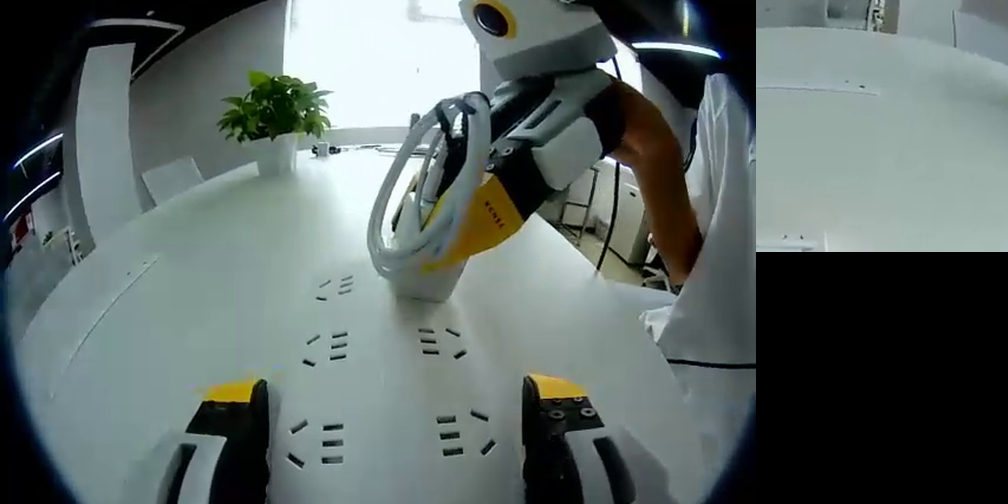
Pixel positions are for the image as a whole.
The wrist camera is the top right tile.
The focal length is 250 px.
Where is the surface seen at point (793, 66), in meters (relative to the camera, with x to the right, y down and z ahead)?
(-0.182, -0.133, 0.511)

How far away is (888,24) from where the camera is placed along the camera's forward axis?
104.34 inches

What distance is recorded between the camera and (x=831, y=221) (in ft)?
0.684

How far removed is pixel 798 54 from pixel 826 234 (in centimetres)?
50.1

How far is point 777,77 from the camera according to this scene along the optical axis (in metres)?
0.453

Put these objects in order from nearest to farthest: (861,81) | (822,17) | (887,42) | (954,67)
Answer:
(861,81) → (954,67) → (887,42) → (822,17)

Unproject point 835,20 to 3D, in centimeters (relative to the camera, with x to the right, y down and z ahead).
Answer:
(-32.1, -91.5, 202.6)

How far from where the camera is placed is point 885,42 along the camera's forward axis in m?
0.842

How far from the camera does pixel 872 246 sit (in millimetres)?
198

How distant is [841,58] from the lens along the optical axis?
1.962 ft

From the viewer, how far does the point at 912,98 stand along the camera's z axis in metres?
0.470

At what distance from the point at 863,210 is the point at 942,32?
257.3 cm

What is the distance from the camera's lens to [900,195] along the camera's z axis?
25.7 cm

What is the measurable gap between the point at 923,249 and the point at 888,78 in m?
0.385

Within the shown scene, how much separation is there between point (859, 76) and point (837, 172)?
292mm

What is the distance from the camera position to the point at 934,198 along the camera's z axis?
266 millimetres

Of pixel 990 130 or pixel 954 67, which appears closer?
pixel 990 130

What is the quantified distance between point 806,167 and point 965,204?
18.6 centimetres

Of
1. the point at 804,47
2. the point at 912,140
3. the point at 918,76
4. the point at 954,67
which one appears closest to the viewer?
the point at 912,140

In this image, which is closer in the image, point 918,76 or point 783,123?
point 783,123

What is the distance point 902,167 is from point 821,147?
0.100 metres

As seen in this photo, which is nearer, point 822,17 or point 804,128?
point 804,128

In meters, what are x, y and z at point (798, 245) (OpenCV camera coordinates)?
(-0.062, 0.094, 0.172)
